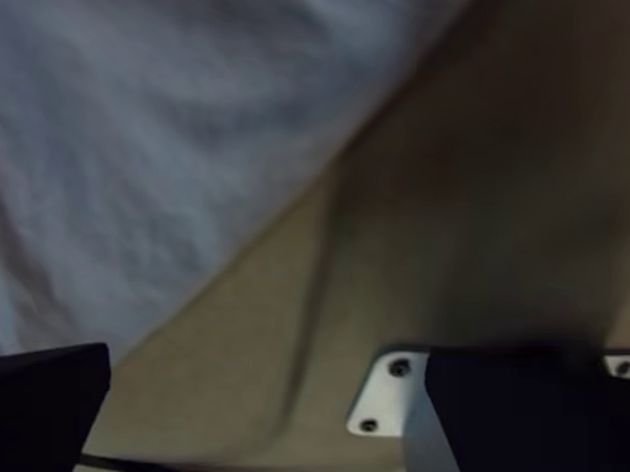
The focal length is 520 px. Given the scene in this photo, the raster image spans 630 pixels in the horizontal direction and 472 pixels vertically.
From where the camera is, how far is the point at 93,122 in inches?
4.24

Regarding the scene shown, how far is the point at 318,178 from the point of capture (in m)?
0.121

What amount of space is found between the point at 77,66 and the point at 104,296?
7.2 cm

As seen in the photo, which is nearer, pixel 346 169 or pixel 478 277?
pixel 346 169

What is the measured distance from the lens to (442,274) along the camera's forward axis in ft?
0.474

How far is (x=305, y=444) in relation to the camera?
0.682 ft

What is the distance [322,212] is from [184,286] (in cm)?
4.5

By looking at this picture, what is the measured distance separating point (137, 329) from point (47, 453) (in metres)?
0.080

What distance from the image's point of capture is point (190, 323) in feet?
0.508

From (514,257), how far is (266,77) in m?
0.087

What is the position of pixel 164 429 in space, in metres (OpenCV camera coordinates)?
(-0.061, 0.081, 0.199)

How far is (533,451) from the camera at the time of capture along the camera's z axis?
7.2 centimetres

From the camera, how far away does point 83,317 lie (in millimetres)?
150

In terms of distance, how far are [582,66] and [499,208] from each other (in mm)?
43

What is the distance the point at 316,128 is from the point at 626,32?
0.254 ft

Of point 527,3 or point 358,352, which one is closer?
point 527,3

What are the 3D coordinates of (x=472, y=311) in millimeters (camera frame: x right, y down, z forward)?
(50, 24, 156)

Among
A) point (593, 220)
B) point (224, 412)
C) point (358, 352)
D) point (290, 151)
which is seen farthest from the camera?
point (224, 412)

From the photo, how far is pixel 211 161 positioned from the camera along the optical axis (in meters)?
0.115

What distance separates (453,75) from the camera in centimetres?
10.6

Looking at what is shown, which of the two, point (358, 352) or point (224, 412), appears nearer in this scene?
point (358, 352)

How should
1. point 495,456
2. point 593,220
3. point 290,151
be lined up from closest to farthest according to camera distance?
point 495,456, point 290,151, point 593,220

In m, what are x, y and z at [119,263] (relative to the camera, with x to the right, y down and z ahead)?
(-0.054, 0.008, 0.136)
